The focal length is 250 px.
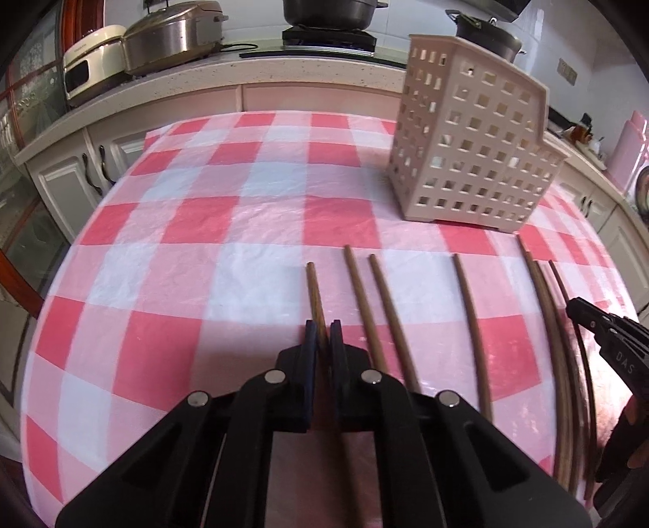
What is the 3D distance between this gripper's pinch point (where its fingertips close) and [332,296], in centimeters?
2.5

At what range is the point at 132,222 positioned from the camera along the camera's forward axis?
0.579 feet

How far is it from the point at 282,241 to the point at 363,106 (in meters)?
0.314

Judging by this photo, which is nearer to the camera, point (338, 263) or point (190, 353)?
point (190, 353)

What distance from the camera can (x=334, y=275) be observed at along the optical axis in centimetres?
15.7

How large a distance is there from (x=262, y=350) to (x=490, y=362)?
138mm

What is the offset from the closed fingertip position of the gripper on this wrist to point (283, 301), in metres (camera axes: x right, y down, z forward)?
(-0.023, -0.015, 0.013)

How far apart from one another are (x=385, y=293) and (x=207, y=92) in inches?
16.04

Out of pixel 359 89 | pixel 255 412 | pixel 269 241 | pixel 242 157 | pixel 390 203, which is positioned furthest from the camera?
pixel 359 89

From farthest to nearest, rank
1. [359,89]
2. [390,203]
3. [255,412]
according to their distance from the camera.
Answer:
1. [359,89]
2. [390,203]
3. [255,412]

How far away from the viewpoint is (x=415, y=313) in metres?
0.145

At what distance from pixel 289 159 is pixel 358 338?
0.648 ft

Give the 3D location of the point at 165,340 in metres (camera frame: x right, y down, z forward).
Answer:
(-0.092, 0.043, 0.120)

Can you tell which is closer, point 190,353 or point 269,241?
point 190,353

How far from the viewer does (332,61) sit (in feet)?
0.900

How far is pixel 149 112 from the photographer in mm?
306

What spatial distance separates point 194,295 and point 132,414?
86 mm

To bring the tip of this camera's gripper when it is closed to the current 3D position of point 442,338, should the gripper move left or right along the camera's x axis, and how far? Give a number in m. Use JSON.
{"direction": "right", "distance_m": 0.072}

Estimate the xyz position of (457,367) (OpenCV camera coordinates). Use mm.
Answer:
(78, 58, 123)

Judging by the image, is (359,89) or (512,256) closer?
(512,256)

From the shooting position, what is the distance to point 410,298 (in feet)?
0.495

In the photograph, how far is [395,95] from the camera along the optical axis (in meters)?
0.322

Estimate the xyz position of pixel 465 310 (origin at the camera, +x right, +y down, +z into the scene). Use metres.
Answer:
(0.095, 0.029, 0.147)

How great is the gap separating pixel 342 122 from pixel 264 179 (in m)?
0.193

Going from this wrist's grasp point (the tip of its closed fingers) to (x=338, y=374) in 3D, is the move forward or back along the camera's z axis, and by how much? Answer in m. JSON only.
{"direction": "back", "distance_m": 0.047}

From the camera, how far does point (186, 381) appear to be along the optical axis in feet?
0.356

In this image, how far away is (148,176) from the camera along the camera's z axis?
8.80 inches
